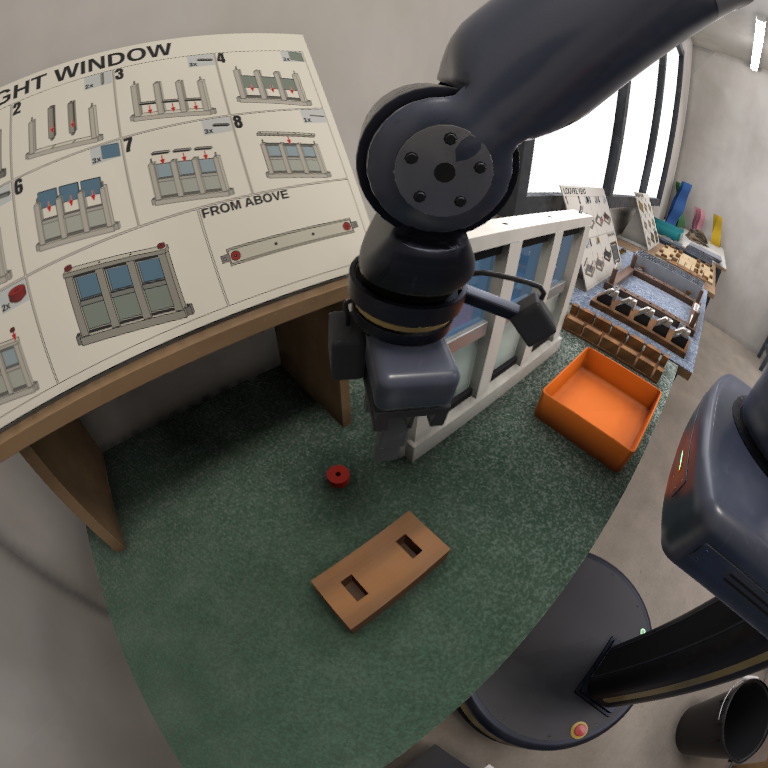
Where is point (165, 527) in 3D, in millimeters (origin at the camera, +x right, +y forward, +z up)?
(-257, 346, -168)

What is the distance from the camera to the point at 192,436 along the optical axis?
0.456m

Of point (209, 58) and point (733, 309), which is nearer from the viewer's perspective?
point (209, 58)

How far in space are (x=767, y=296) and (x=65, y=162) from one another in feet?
14.591

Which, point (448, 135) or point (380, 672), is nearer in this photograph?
point (448, 135)

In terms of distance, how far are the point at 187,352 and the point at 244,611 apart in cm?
25.1

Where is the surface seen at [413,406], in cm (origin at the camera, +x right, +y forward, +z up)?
(1.7, 20.6, -1.3)

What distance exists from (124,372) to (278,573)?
0.243 metres

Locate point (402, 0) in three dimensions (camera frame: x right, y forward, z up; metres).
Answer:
(0.029, 0.333, 0.601)

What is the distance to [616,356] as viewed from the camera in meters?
0.627

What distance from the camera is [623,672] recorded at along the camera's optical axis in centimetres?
45.4

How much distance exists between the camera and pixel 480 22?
87mm

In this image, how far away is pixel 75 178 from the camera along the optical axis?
0.572ft

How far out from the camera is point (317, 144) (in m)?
0.294

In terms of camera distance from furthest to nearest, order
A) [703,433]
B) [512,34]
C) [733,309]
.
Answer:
[733,309], [703,433], [512,34]

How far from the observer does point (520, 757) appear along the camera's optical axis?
567 mm

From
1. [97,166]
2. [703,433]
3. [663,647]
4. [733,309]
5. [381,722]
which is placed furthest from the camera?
[733,309]

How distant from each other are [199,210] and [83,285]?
110 millimetres

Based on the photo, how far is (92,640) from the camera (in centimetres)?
42.7

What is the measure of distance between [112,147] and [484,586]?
0.527 m

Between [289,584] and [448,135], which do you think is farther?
[289,584]

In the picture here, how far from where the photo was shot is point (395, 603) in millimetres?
305

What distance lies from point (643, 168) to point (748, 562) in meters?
2.238
